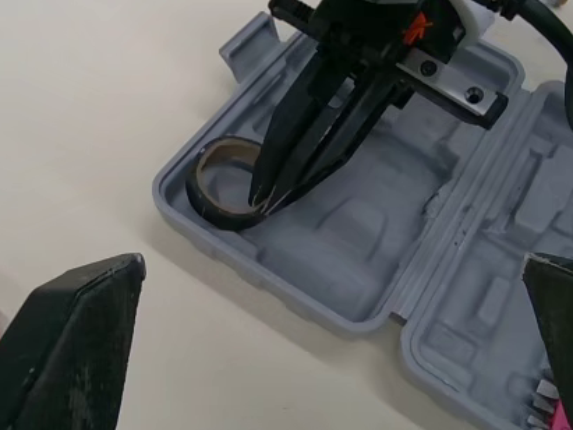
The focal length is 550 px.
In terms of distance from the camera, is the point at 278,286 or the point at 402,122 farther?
the point at 402,122

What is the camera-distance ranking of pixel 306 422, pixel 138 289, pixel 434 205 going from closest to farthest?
pixel 138 289
pixel 306 422
pixel 434 205

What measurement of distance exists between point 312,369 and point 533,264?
14.7 centimetres

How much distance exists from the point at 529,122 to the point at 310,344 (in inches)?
6.56

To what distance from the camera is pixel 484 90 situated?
188mm

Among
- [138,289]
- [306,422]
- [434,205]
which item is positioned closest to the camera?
[138,289]

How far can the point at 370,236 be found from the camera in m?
0.26

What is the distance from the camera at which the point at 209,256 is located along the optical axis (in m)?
0.25

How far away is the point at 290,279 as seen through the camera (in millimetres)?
243

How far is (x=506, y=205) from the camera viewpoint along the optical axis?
0.27 m

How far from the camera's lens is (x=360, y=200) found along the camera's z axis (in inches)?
10.53

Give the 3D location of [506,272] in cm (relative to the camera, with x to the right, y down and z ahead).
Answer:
(10.4, 2.7, 25.7)

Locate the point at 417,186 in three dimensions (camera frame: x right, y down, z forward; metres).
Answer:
(0.066, -0.014, 0.276)

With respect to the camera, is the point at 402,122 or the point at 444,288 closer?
the point at 444,288

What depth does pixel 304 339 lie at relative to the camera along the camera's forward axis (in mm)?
236

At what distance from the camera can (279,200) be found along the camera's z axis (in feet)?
0.77

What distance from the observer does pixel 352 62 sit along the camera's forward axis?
0.21m

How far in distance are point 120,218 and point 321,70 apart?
0.12m

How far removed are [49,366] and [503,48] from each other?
0.35 meters

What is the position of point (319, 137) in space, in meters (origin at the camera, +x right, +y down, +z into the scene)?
(0.014, -0.031, 0.221)

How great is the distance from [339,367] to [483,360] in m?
0.06

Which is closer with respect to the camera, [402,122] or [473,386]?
[473,386]

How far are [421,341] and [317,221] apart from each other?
7.2 centimetres
